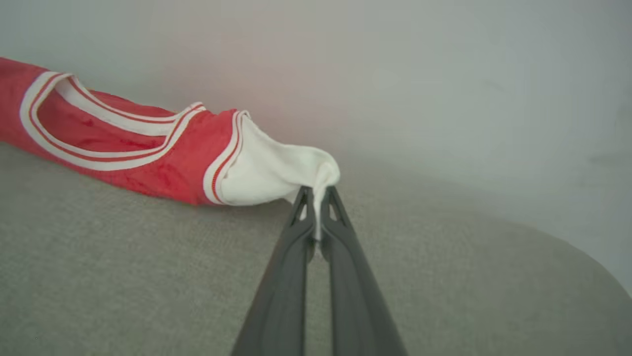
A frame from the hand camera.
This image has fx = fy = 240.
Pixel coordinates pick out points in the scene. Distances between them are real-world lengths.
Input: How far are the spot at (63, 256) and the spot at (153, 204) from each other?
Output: 6.2 cm
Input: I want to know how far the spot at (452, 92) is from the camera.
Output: 31.4 cm
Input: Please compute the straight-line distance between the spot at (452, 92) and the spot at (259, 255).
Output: 31.2 cm
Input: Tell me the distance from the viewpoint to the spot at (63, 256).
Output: 14.9 cm
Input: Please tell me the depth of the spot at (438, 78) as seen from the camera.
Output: 30.7 cm
